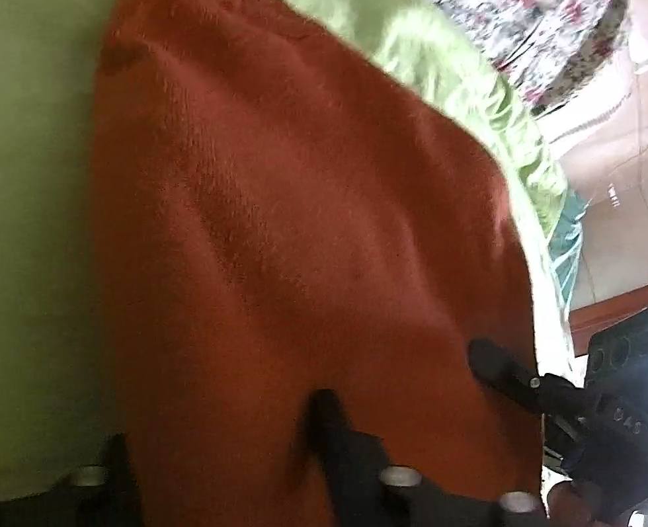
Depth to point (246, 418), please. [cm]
9.1 cm from the camera.
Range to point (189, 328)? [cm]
About 8.7 cm from the camera.
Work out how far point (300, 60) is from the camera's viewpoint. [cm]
Looks like 15.3 cm.
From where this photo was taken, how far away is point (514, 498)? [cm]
I'd estimate 7.1 cm.
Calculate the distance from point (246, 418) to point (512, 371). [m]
Straight line: 0.146 m.
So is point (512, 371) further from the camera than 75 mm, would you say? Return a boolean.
true
